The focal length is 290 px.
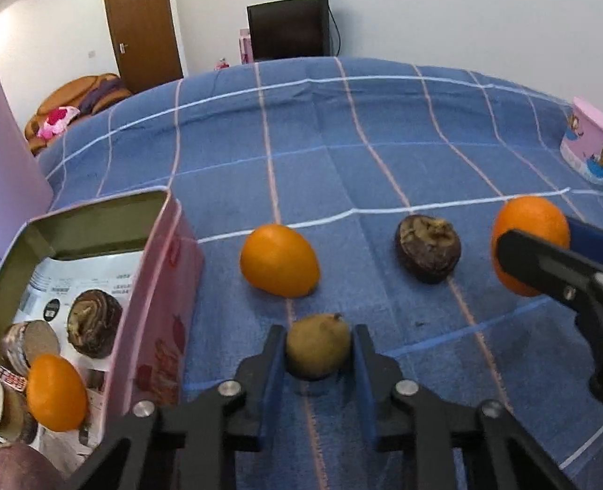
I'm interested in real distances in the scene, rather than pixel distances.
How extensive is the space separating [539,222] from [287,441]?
13.4 cm

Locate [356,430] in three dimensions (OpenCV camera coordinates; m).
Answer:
(0.021, 0.074, 0.095)

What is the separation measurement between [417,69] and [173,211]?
300 mm

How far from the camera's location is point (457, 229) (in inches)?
6.60

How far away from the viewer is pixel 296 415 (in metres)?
0.102

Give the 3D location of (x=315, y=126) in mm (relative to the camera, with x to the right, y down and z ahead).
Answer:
(12, -113, 256)

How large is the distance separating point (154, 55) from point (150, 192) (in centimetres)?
423.8

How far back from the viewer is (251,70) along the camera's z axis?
26.5cm

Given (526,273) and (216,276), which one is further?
(216,276)

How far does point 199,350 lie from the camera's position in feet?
0.409

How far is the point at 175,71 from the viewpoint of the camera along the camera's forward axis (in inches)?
127.61

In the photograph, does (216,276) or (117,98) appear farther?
(117,98)

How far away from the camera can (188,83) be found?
0.262 metres

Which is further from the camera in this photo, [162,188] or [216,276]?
[216,276]

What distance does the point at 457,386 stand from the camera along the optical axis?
0.102m

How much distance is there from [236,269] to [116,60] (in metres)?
4.174

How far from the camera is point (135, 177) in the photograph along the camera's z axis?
0.239 meters

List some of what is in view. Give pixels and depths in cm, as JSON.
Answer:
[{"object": "small brownish fruit", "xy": [318, 349], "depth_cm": 10.1}]
